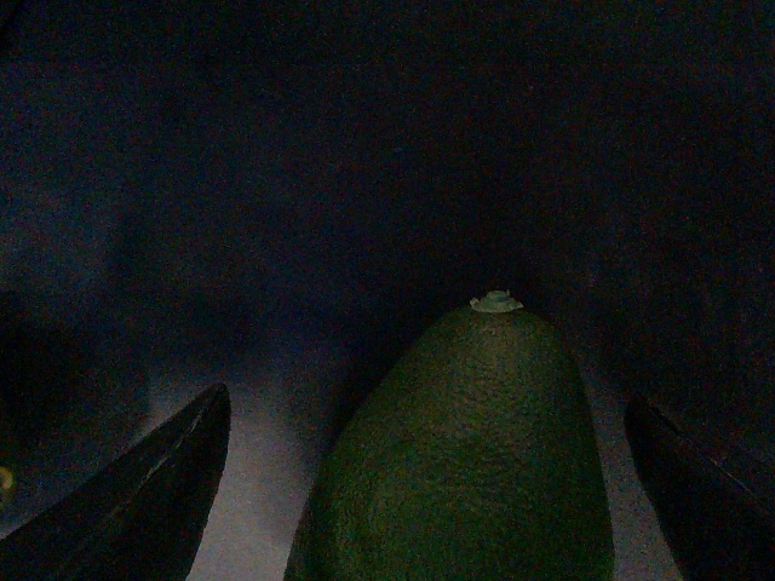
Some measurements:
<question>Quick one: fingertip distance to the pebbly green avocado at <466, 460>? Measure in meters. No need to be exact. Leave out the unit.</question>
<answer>0.03</answer>
